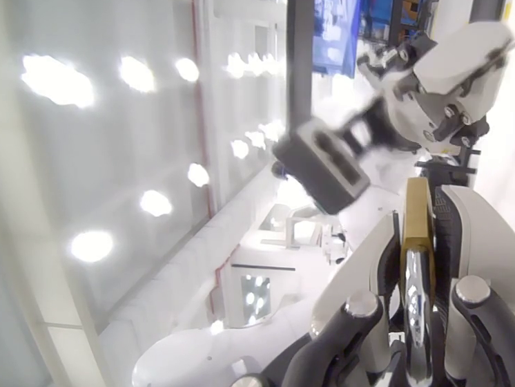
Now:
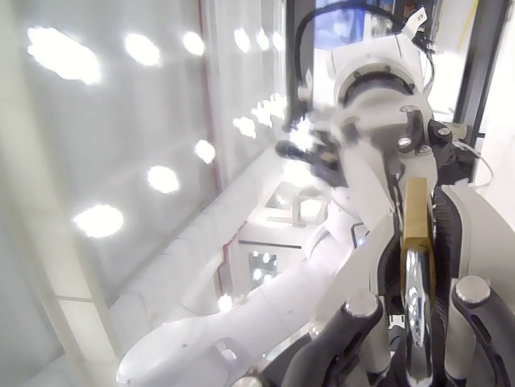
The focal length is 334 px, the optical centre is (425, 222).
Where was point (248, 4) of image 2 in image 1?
[242, 32]
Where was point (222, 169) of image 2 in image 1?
[215, 193]
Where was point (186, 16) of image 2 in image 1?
[181, 43]
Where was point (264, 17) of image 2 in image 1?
[258, 44]
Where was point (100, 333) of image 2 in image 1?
[89, 361]
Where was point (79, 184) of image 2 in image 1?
[71, 208]
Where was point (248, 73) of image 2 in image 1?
[242, 98]
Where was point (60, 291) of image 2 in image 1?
[49, 318]
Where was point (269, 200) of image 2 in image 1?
[262, 223]
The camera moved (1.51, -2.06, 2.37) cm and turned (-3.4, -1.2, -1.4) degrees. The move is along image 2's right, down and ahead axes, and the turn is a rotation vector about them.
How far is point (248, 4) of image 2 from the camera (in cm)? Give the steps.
Same point in image 1: (242, 32)
Lens distortion: too large to triangulate
Depth ~ 451.0 cm
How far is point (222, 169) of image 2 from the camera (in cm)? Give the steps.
Same point in image 1: (215, 193)
Lens distortion: small
Corrected for the turn = (215, 193) rotated by (3.4, 1.2, 1.4) degrees = (224, 168)
Parallax in x = 224 - 222 = 2 px, too small to triangulate
Depth ~ 504.4 cm
